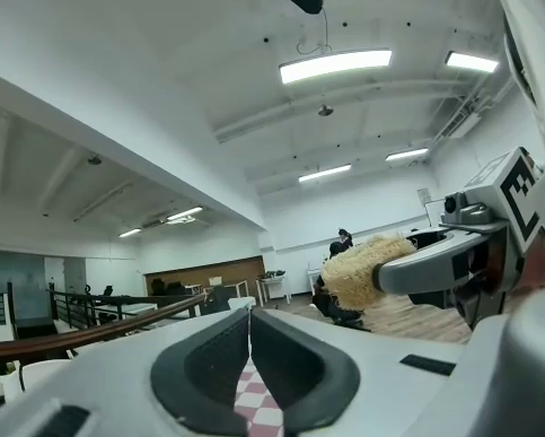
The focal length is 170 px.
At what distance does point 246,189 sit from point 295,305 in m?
3.073

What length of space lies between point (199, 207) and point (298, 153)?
114.55 inches

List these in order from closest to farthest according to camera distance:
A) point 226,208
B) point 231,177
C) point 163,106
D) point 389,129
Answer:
point 163,106 < point 226,208 < point 231,177 < point 389,129

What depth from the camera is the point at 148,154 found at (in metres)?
1.132

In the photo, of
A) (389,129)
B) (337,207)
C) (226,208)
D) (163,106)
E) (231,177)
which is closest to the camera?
(163,106)

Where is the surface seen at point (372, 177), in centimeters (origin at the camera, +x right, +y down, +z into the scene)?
(312.9, -125.9, 498.3)

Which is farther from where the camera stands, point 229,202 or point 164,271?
point 164,271

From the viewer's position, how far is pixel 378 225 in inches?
185.79

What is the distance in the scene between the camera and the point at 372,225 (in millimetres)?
4746

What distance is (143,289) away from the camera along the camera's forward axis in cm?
544.3

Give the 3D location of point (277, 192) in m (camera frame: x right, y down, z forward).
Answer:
(0.148, -0.813, 5.327)

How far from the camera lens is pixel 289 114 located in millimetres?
2624

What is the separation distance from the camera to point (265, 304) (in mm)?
4328

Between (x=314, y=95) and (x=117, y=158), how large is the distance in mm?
2825

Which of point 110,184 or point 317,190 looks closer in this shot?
point 110,184

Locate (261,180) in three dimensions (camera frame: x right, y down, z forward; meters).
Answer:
(-0.280, -0.996, 4.354)

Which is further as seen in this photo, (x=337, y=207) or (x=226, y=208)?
(x=337, y=207)

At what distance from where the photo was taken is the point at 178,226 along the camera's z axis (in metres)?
5.679

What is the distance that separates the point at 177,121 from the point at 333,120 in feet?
9.342

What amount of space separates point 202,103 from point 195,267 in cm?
497.2

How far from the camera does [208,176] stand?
84.61 inches

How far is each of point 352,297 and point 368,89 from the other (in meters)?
3.651

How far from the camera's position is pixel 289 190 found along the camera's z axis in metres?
5.287
